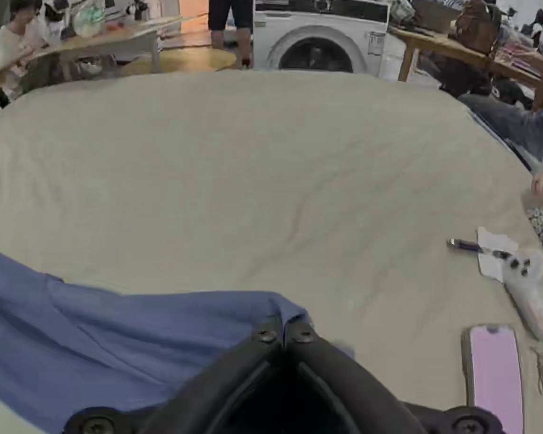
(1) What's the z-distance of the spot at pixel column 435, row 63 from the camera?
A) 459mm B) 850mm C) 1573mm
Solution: C
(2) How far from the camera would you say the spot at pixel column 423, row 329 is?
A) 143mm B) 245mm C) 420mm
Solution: B
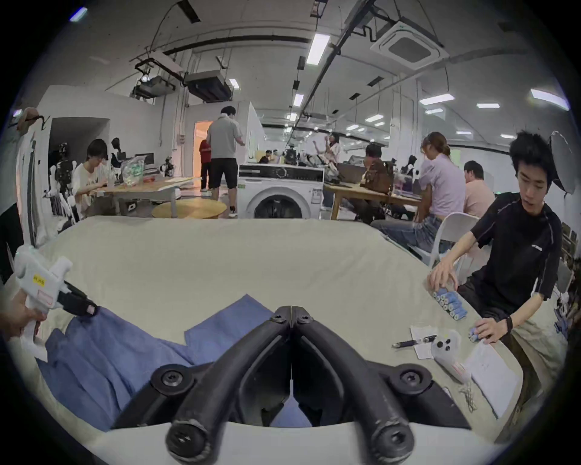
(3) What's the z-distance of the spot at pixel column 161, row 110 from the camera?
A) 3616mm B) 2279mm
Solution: A
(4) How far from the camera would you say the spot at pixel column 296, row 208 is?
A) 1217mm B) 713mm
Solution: A
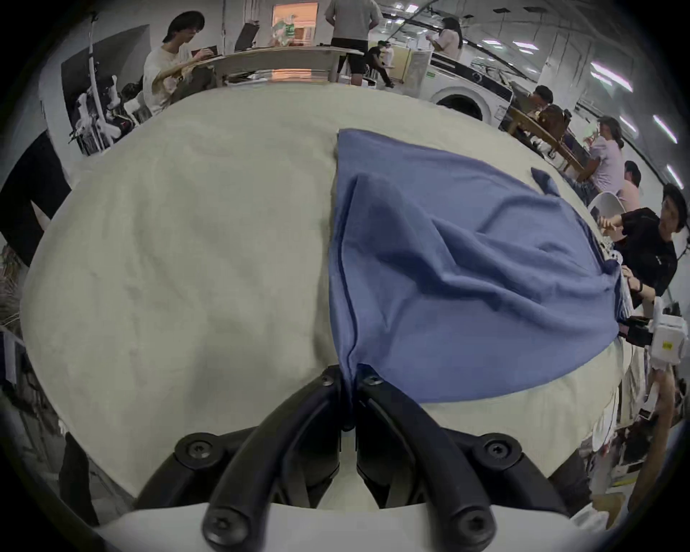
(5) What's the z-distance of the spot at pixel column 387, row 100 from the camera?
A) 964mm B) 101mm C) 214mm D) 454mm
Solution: D
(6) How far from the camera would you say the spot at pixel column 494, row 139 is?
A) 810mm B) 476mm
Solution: B
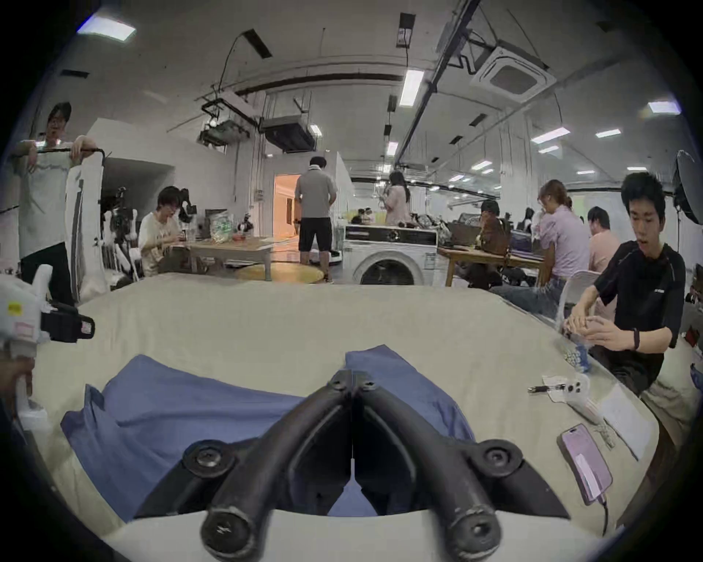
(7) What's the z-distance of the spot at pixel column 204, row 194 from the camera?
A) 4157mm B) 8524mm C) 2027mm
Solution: A
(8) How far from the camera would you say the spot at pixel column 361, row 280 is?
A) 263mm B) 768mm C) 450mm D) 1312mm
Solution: D
